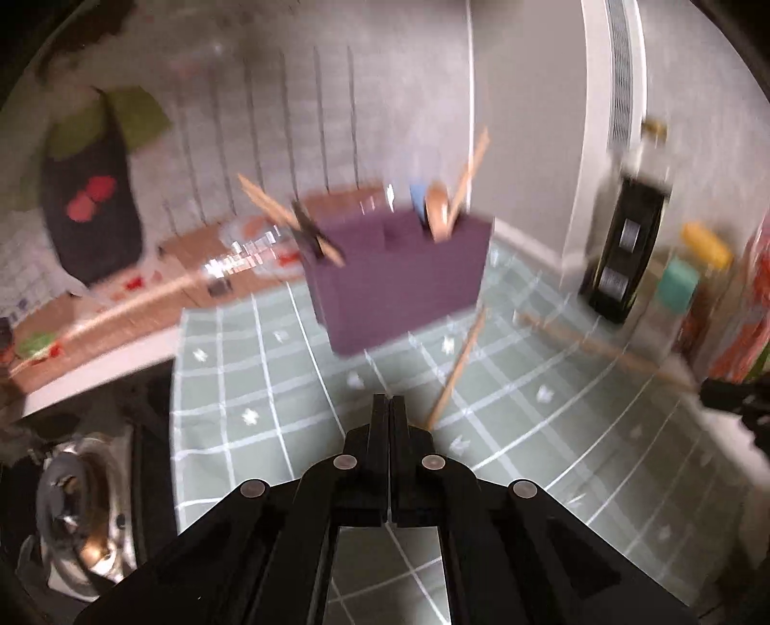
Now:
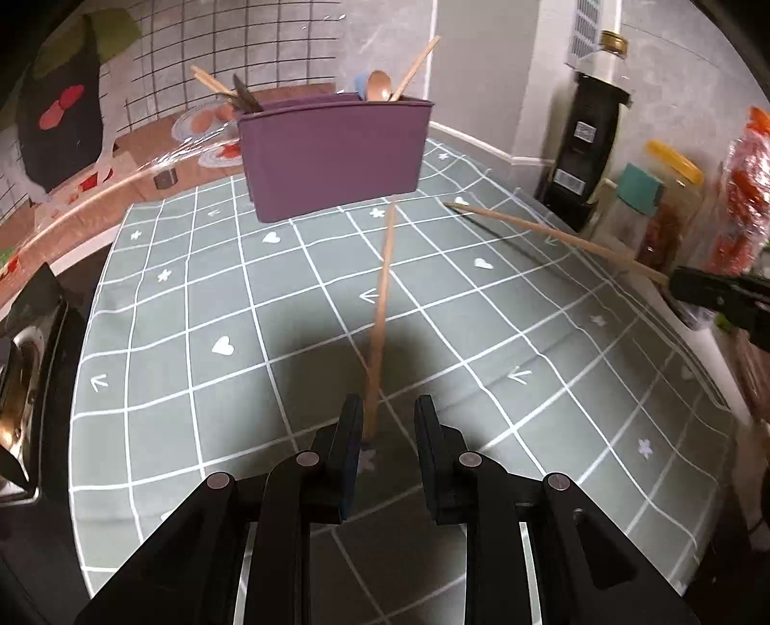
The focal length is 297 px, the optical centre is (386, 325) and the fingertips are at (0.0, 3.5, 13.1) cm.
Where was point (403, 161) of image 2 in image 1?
[466, 283]
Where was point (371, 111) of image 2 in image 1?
[441, 244]
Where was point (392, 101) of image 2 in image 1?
[453, 221]
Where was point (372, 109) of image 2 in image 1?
[442, 242]
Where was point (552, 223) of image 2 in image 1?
[599, 336]
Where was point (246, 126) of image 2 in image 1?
[321, 270]
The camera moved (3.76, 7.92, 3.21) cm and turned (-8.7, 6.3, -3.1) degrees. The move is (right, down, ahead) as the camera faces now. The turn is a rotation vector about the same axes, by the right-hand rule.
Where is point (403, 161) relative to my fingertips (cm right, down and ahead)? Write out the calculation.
Same point in image 1: (466, 283)
Lens distortion: too large to triangulate
Depth ≈ 27.0 cm
Right of the camera ≈ 1.7 cm
Down from the camera ≈ -16.7 cm
Offset = (right, down, depth) - fingertips = (1.7, -16.7, 27.0) - (0.0, 3.5, 13.1) = (1.7, -20.2, 13.9) cm
Between the fingers? no
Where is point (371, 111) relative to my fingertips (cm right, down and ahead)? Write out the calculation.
Same point in image 1: (441, 244)
Lens distortion: too large to triangulate
Depth ≈ 21.1 cm
Right of the camera ≈ -1.3 cm
Down from the camera ≈ -18.8 cm
Offset = (right, down, depth) - fingertips = (-1.3, -18.8, 21.1) - (0.0, 3.5, 13.1) = (-1.3, -22.3, 8.0) cm
Between the fingers? no
